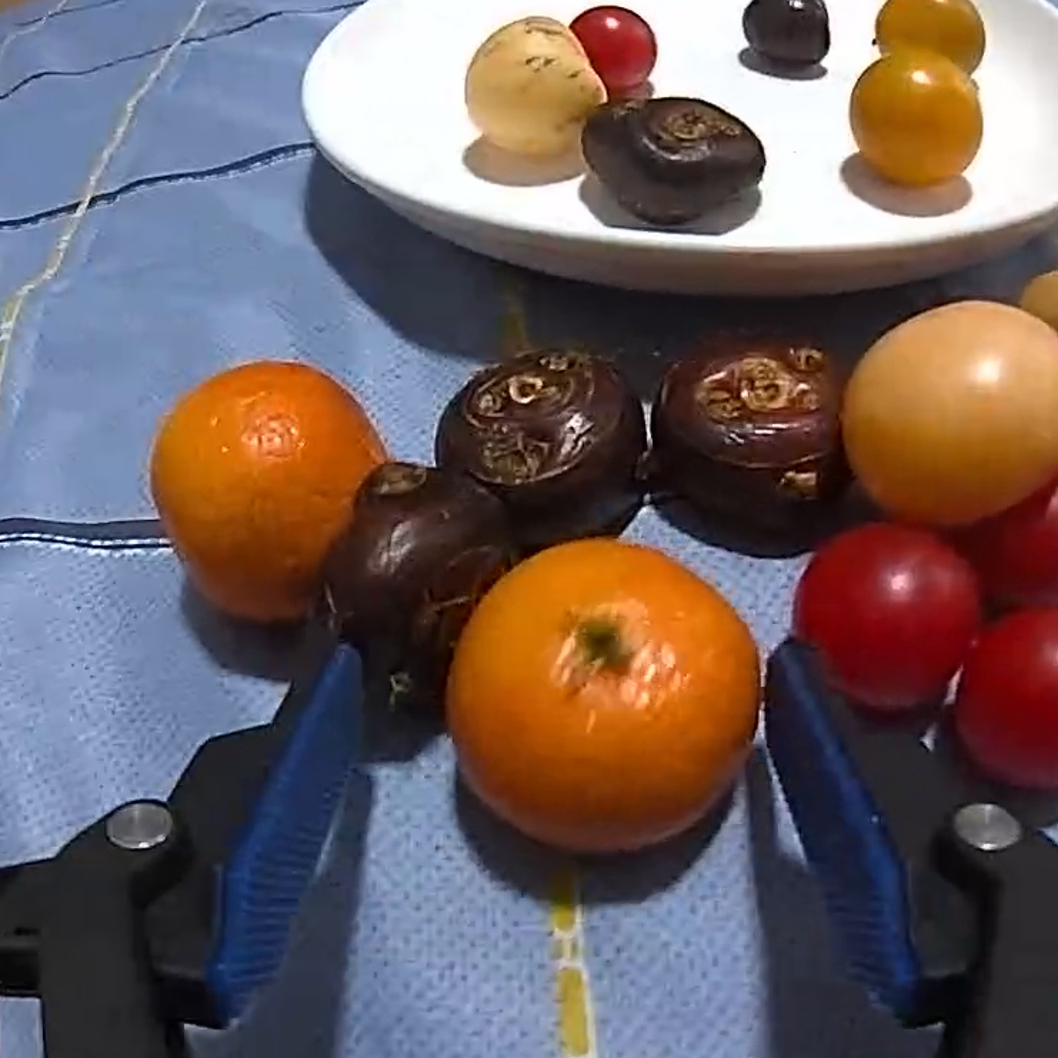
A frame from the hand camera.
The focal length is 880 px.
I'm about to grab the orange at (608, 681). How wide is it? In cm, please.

4.2

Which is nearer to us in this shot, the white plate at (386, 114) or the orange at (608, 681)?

orange

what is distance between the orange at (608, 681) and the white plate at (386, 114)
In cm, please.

21.0

